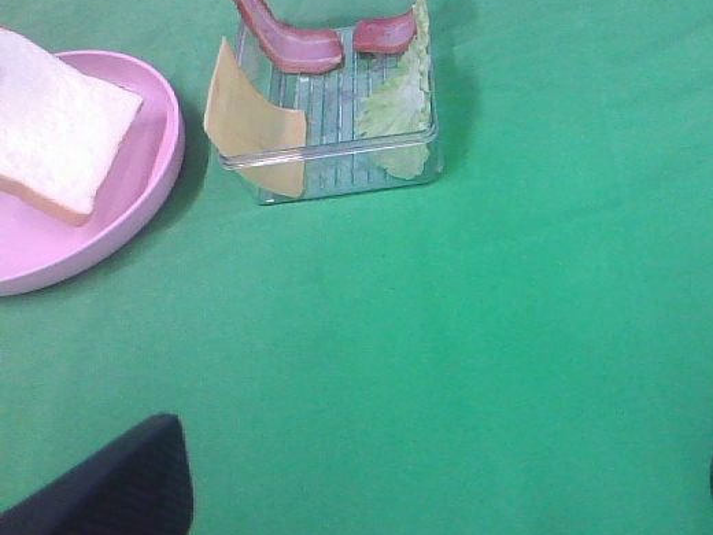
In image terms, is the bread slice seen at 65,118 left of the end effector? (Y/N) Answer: Y
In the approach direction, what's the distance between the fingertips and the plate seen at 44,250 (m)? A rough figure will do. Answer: 0.32 m
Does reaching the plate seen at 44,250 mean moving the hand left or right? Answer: left
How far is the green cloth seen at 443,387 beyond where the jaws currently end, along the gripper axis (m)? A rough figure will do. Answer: 0.21 m
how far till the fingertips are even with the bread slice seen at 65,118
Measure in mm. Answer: 374 mm
